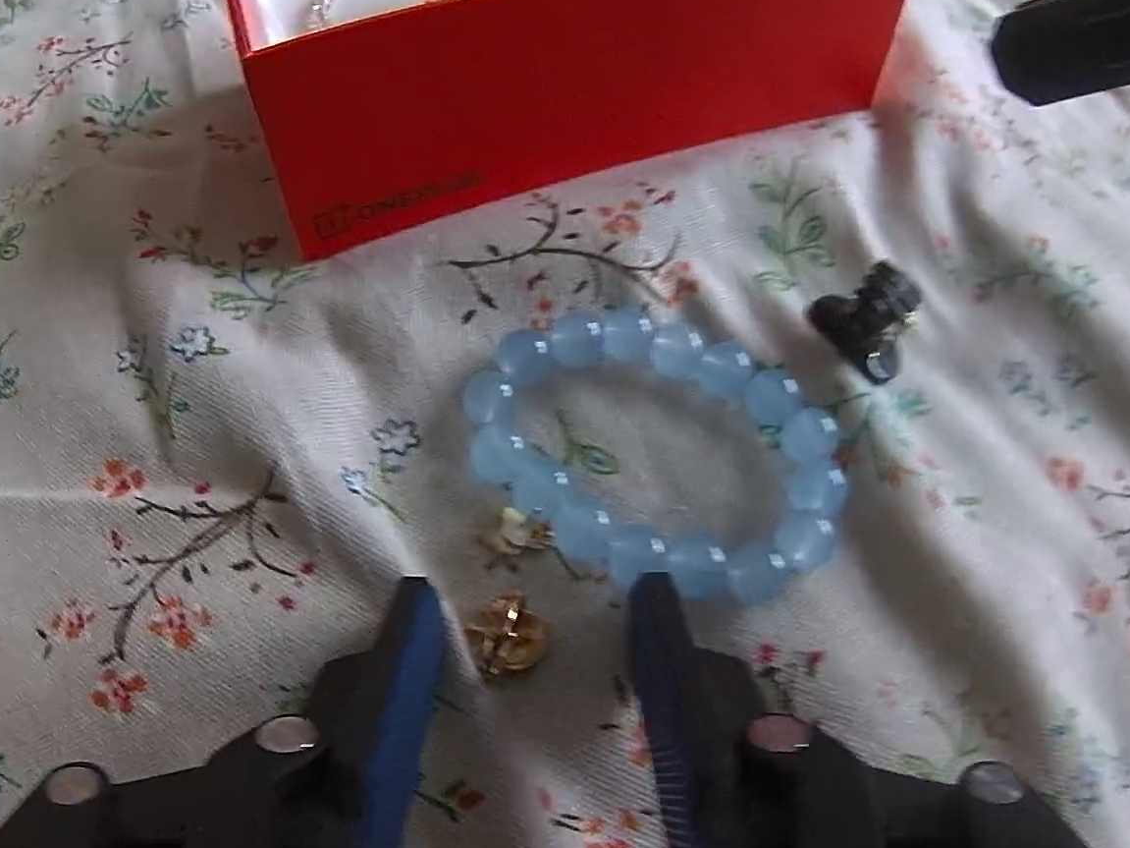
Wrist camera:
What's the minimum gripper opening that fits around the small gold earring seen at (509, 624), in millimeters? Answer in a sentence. The span of the small gold earring seen at (509, 624) from edge to edge is 13 millimeters.
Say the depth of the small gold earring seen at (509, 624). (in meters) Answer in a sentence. Relative to the camera, the small gold earring seen at (509, 624) sits at a depth of 0.12 meters.
